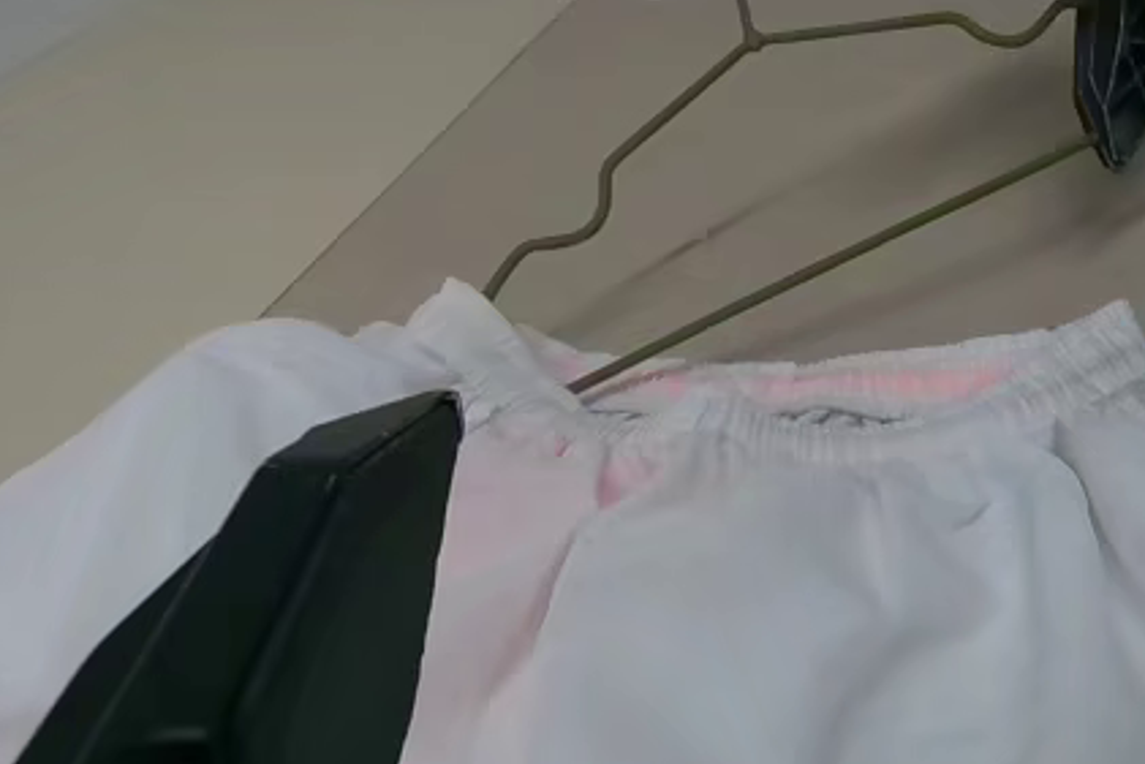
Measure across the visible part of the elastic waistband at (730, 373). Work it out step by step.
Real size ≈ 23.0 cm
Endpoints: (448, 364), (1125, 387)
Apparent size = √((1125 - 448)² + (387 - 364)²) = 677 px
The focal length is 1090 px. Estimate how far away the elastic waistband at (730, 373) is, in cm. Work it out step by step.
Depth = focal length × real size / apparent size = 1090 × 23.0 / 677 = 37.0 cm
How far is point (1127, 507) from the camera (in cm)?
29.4
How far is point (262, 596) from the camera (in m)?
0.066
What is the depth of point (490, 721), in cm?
26.8
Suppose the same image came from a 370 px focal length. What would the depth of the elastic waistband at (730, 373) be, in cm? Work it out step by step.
Depth = focal length × real size / apparent size = 370 × 23.0 / 677 = 12.6 cm
